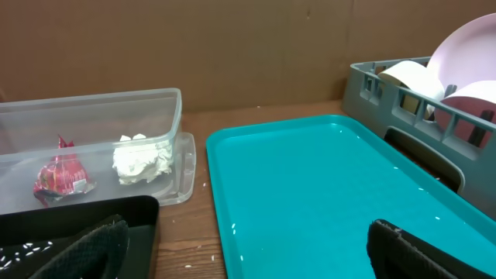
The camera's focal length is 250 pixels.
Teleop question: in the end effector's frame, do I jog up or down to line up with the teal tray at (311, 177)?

down

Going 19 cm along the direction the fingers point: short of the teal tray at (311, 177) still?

yep

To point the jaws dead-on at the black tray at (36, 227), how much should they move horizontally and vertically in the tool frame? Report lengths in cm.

left by 24.5 cm / down by 14.6 cm

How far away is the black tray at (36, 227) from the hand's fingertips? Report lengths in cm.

~31.9 cm

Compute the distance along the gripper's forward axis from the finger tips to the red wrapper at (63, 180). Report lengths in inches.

~7.2 in

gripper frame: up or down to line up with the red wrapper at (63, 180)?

down

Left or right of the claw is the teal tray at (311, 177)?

right

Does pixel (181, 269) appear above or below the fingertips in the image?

below

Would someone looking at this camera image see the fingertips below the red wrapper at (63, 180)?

yep

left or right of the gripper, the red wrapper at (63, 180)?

left

